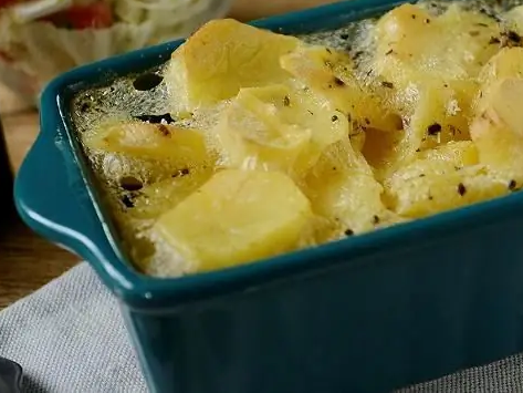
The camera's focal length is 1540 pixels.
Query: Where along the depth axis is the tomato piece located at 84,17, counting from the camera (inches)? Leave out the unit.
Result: 23.9
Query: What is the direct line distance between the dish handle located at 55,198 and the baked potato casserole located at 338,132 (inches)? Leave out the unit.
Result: 3.4
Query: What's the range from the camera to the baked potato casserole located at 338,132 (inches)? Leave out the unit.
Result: 18.0
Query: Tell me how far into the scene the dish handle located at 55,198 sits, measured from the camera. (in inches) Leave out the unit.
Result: 17.1
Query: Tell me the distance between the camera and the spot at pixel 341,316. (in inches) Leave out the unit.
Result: 17.0
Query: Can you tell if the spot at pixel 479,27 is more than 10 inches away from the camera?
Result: yes
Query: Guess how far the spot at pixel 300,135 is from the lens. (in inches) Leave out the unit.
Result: 17.8
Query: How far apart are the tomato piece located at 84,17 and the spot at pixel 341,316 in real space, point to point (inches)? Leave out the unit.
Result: 8.9
